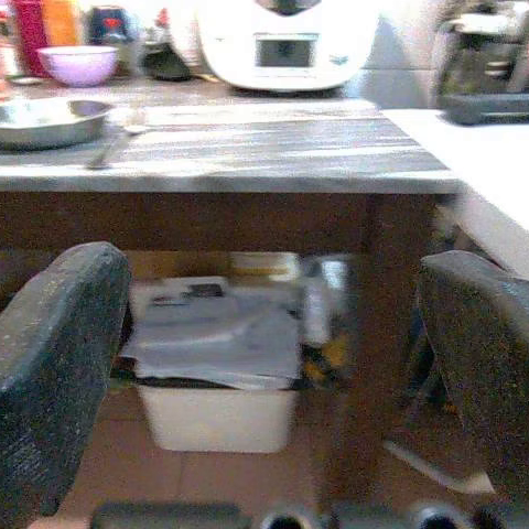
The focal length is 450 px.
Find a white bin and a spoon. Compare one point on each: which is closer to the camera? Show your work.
White bin: pixel (216, 411), depth ≈ 88.7 cm
Spoon: pixel (107, 147), depth ≈ 46.8 cm
Compare the depths: 46.8 < 88.7
Closer: spoon
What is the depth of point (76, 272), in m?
0.080
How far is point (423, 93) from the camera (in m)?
1.023
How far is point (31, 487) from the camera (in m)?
0.063
